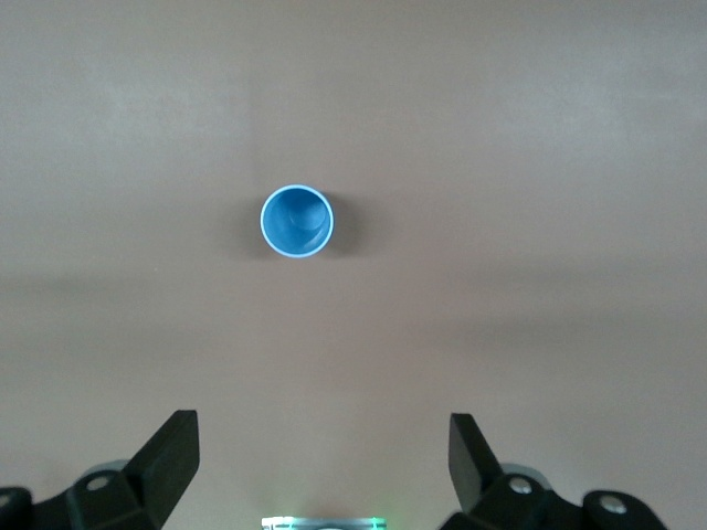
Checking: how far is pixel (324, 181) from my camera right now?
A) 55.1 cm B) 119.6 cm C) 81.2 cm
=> A) 55.1 cm
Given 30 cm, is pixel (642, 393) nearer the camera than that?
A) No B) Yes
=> A) No
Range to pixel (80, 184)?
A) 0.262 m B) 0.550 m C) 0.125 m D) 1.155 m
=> B) 0.550 m
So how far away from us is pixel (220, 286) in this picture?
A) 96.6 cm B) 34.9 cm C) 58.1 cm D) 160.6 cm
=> C) 58.1 cm
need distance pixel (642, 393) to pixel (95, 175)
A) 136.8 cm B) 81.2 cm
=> B) 81.2 cm
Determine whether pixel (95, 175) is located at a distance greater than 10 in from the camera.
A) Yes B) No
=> A) Yes
